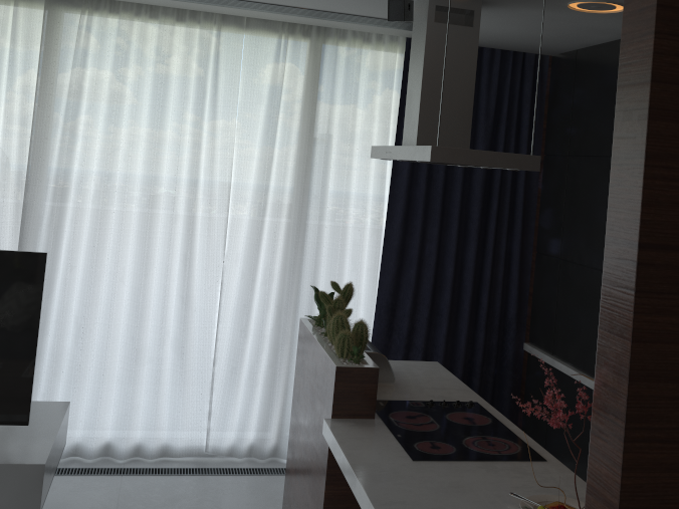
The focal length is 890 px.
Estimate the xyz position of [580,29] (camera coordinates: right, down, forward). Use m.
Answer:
(1.22, -1.14, 4.35)

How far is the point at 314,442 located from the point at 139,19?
8.52 ft

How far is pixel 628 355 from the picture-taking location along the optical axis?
137 centimetres

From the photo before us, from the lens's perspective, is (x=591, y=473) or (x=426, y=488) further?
(x=426, y=488)

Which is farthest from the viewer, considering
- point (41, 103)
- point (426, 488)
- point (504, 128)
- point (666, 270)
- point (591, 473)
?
point (504, 128)

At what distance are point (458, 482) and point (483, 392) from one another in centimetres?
264

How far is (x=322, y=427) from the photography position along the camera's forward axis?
12.5 ft

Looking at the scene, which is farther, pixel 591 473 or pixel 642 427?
pixel 591 473

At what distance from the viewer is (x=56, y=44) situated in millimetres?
4933

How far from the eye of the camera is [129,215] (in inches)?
202

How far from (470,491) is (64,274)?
2.96 meters

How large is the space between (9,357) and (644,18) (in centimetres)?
316

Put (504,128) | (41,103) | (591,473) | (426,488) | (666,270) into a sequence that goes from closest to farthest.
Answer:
(666,270)
(591,473)
(426,488)
(41,103)
(504,128)

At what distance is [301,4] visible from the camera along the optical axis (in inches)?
174

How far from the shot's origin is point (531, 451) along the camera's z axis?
3385mm

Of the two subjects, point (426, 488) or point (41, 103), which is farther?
point (41, 103)

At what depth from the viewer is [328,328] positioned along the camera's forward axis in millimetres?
3787

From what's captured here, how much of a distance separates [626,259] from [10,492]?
2.99 m

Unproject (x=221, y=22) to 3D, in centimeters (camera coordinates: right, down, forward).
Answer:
(-69, -134, 508)

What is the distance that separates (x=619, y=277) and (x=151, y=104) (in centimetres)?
408

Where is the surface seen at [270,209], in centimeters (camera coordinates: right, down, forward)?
(-40, -27, 530)

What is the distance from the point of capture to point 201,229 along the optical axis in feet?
17.1

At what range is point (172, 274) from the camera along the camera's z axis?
5214 millimetres
